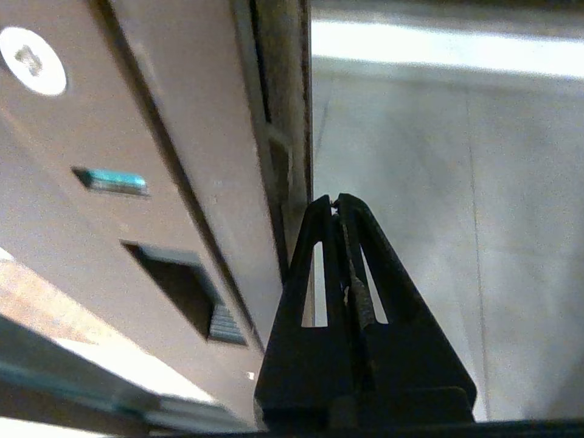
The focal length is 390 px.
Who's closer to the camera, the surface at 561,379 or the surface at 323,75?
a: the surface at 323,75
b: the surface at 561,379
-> b
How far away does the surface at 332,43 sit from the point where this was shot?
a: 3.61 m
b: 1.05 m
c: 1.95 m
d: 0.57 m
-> c
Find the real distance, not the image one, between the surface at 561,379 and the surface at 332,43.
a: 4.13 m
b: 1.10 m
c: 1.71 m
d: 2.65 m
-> c
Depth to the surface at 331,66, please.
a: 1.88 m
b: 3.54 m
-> a
